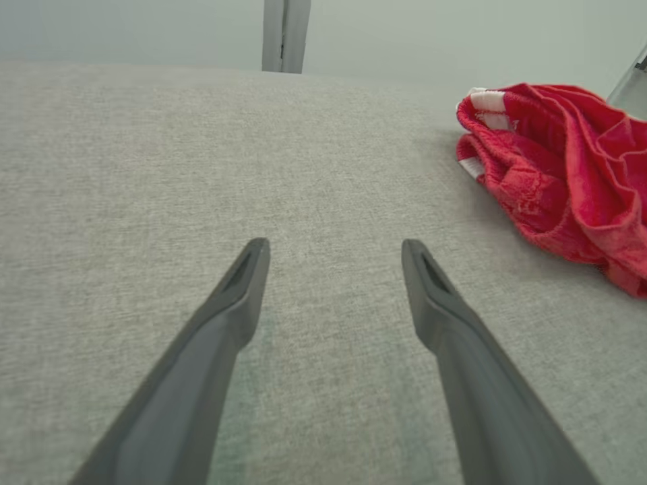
Q: Find the depth of the surface at (145, 313). Round it.
A: Approximately 5 inches.
Q: Do you think the surface at (505, 422) or the surface at (262, 164) is closer to the camera?
A: The surface at (505, 422).
Q: Roughly how far is the surface at (505, 422) from the surface at (478, 100) in the actual scene? Round it.
A: Approximately 8 inches.
Q: hey which is further back, the surface at (31, 309) or the surface at (478, 100)
A: The surface at (478, 100).
Q: In three-dimensional space, how far apart are the surface at (390, 409) and the surface at (31, 309)? Round it.
A: Approximately 5 inches.
